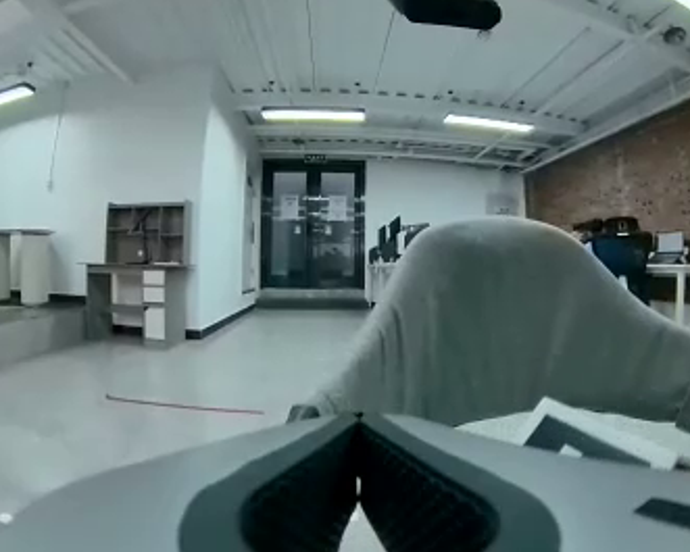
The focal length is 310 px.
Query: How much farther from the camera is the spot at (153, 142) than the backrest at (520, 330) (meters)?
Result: roughly 2.29 m
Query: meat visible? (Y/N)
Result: N
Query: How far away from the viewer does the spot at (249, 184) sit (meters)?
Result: roughly 4.21 m
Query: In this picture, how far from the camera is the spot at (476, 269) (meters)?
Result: roughly 0.39 m
